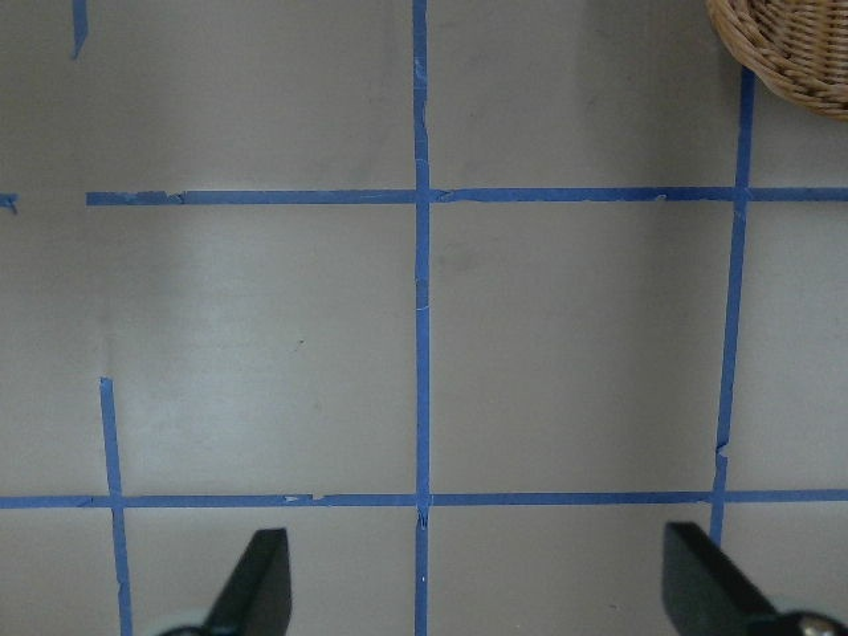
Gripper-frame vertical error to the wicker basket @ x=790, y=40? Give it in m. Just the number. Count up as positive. 0.229
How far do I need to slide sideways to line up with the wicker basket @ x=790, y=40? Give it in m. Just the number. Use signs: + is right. 0.244
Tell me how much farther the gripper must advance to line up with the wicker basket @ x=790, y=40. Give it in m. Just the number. 0.291
